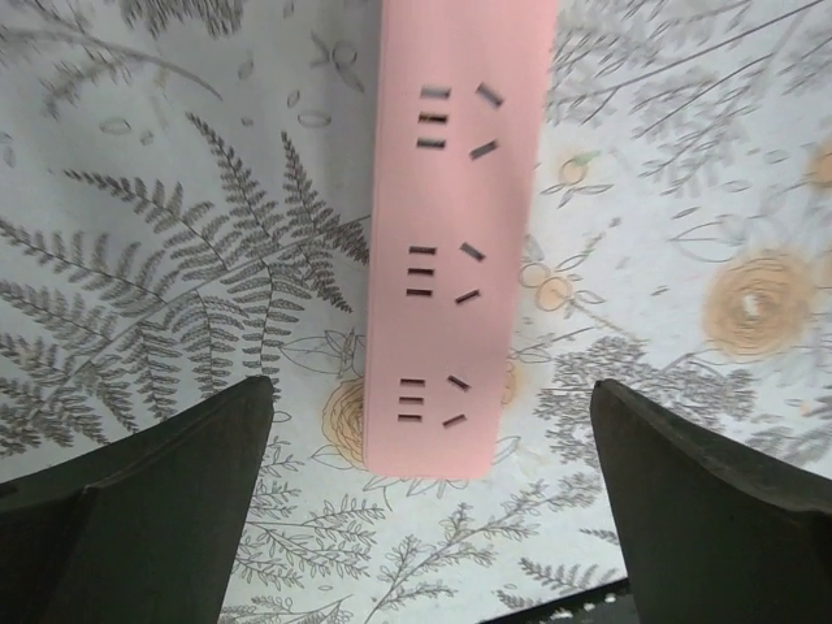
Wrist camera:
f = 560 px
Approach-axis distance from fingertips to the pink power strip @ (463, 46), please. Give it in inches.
2.4 in or so.

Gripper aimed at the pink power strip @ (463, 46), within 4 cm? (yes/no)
no

